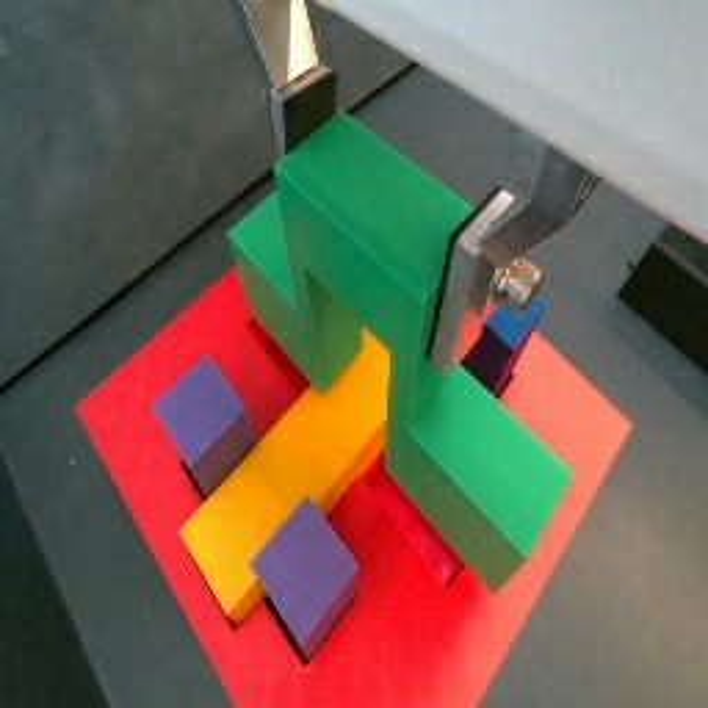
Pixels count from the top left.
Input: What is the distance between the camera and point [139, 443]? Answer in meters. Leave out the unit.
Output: 0.240
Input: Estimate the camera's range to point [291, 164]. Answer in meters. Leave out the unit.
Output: 0.144
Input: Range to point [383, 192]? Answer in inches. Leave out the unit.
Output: 5.5
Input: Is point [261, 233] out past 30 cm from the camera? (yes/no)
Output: no
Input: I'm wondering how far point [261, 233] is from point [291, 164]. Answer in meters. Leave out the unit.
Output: 0.073
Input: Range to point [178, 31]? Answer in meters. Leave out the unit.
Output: 0.342
